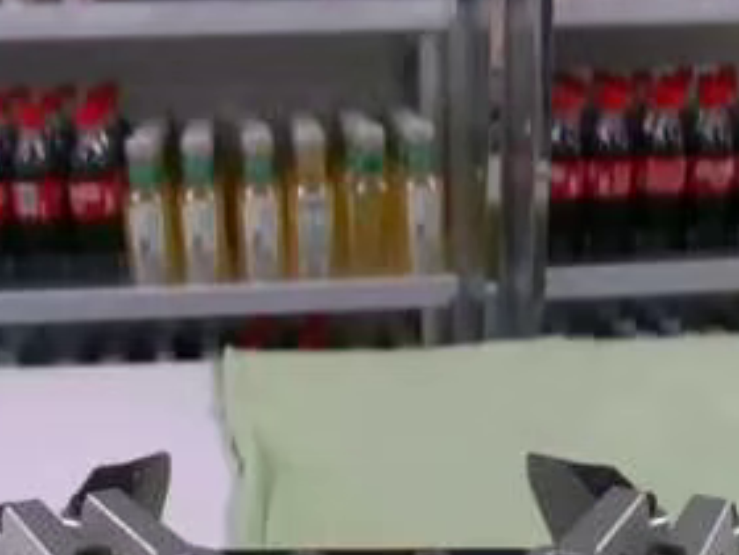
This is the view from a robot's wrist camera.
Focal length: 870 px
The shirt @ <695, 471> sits 51.3 centimetres from the camera.
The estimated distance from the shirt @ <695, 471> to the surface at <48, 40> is 118.4 centimetres.
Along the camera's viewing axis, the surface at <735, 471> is 51.4 centimetres out.
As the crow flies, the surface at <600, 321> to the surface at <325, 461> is 96.1 centimetres.
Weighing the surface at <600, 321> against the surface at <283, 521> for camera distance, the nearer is the surface at <283, 521>.
